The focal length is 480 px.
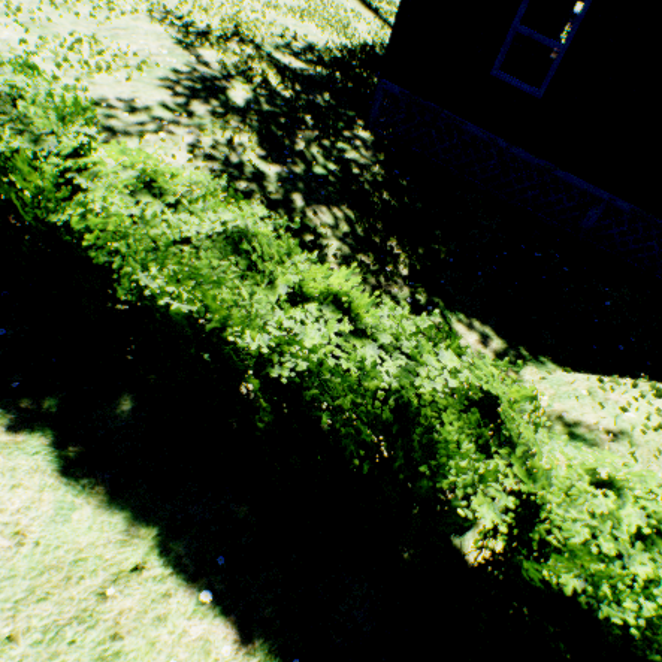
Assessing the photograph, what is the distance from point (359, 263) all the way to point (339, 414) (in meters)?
4.30

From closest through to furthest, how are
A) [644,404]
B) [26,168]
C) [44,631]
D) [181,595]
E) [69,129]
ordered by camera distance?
[44,631], [181,595], [26,168], [69,129], [644,404]

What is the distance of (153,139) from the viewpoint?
8.02 metres

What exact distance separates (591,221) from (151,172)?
8342 millimetres

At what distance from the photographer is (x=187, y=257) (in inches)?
141

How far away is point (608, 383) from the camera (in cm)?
603

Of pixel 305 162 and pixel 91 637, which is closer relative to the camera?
pixel 91 637

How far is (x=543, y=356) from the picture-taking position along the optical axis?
658 cm

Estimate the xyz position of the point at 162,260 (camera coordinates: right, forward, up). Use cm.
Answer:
(-118, 355, 49)

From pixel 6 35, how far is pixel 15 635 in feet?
33.4

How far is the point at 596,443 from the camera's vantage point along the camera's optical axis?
514 centimetres

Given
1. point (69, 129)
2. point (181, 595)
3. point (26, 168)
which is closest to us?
point (181, 595)

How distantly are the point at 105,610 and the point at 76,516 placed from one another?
29.0 inches

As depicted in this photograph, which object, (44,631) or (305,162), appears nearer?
(44,631)

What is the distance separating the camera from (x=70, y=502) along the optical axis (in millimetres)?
3695

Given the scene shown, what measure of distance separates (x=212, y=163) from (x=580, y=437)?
6.70 m

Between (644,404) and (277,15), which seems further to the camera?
(277,15)

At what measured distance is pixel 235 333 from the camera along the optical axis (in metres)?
3.27

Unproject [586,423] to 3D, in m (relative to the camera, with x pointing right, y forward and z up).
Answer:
(3.07, 5.40, -1.11)

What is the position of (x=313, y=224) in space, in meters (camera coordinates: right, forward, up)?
(-0.22, 7.46, 1.60)

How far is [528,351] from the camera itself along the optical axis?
6564 millimetres

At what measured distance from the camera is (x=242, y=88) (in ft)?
33.7

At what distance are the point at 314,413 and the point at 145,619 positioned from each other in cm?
185
